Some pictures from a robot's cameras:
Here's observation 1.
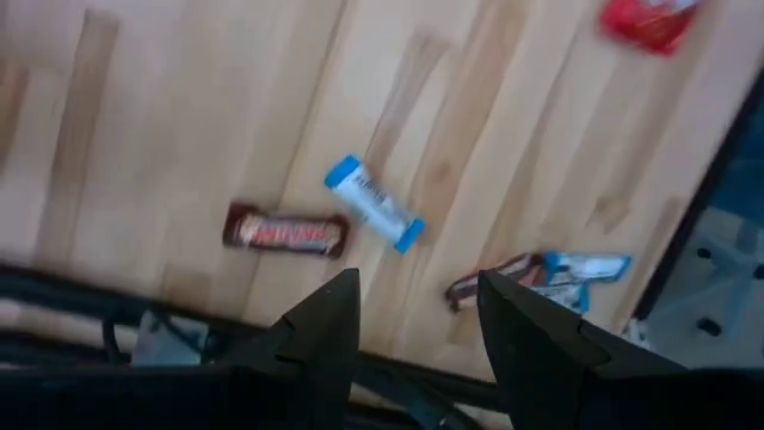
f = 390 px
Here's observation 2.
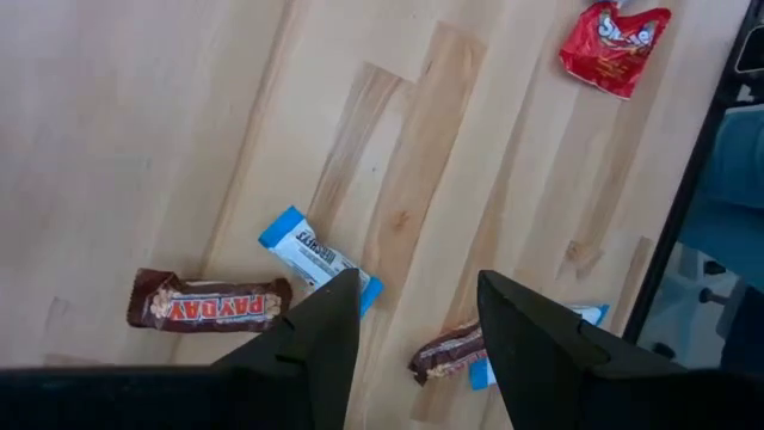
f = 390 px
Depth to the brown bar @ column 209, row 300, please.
240 millimeters
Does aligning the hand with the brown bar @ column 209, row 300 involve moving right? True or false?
false
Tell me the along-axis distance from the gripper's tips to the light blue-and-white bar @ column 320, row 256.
137 millimeters
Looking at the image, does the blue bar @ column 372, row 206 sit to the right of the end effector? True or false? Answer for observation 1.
false
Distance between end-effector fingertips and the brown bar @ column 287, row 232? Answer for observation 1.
211 millimeters
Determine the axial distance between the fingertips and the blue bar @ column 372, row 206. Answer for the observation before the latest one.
198 millimeters
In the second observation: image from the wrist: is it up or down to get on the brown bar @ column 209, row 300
down
